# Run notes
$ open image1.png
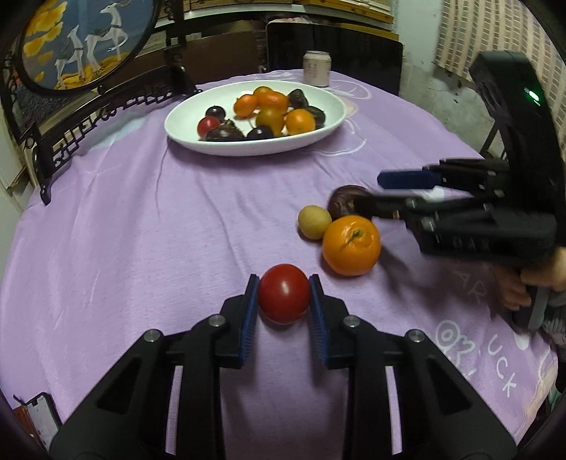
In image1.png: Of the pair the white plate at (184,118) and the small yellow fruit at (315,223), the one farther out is the white plate.
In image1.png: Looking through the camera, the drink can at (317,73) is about 409 mm away.
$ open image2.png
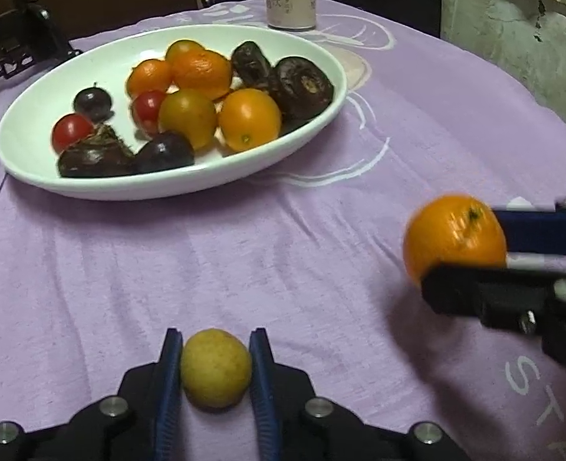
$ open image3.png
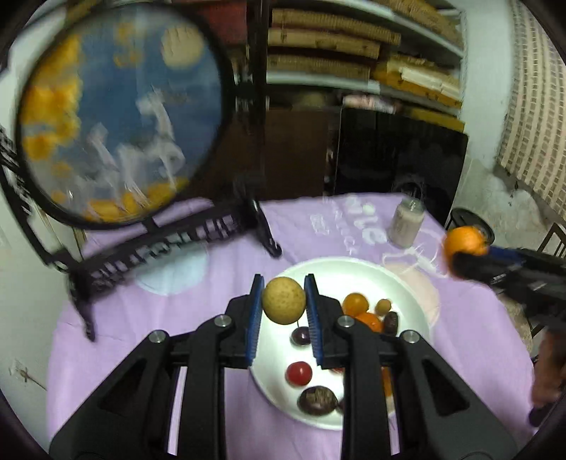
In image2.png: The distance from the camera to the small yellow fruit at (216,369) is 100 mm.
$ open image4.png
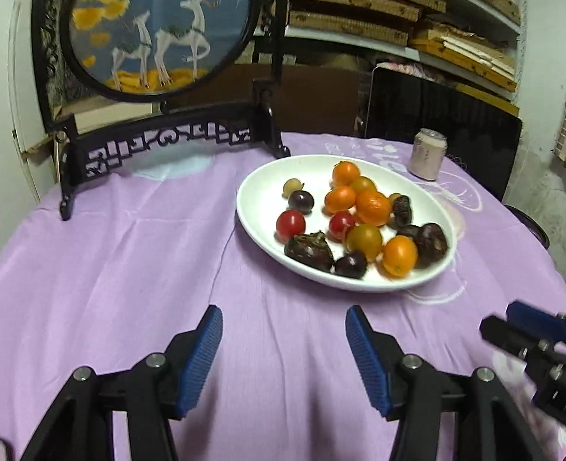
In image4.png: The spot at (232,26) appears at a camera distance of 320 mm.
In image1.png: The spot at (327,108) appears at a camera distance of 294 mm.
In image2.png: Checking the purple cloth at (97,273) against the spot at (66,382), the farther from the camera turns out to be the purple cloth at (97,273).
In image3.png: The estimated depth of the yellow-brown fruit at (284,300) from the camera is 100 mm.
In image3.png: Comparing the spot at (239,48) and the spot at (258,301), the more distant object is the spot at (239,48).
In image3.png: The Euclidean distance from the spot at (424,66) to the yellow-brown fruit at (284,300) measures 1537 mm.
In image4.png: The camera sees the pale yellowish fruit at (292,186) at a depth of 325 mm.
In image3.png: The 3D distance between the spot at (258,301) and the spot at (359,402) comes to 66 mm.
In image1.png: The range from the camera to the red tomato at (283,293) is 102 mm.
